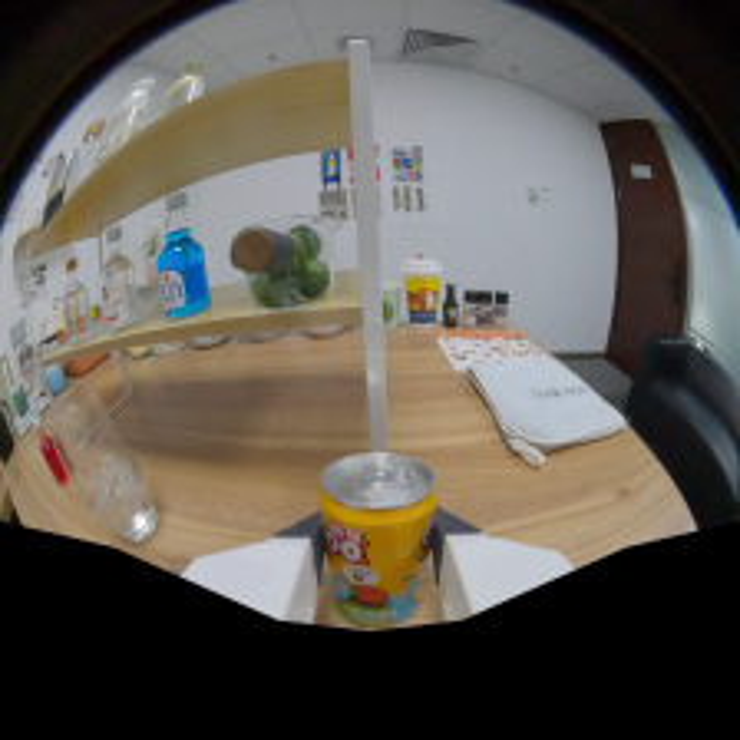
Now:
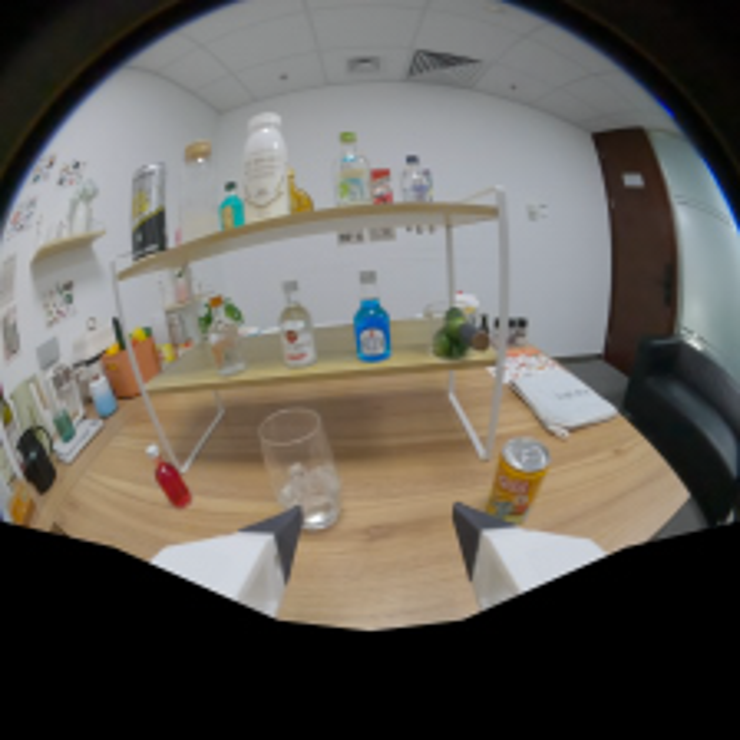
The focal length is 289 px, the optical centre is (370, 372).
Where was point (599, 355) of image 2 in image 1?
[601, 353]
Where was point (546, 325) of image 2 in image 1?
[544, 316]
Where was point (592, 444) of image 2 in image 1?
[584, 477]
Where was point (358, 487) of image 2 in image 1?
[191, 499]
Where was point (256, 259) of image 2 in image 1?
hidden
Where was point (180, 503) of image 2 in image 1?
[62, 480]
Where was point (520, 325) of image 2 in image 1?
[499, 300]
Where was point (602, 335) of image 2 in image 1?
[606, 332]
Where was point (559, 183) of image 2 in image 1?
[563, 168]
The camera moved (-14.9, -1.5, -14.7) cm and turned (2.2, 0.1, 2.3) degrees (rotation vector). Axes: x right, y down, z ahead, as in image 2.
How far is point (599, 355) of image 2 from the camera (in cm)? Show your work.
Same point in image 1: (601, 353)
Lens distortion: too large to triangulate
Depth ≈ 230.8 cm
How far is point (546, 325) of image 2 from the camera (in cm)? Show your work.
Same point in image 1: (544, 316)
Lens distortion: too large to triangulate
Depth ≈ 218.1 cm
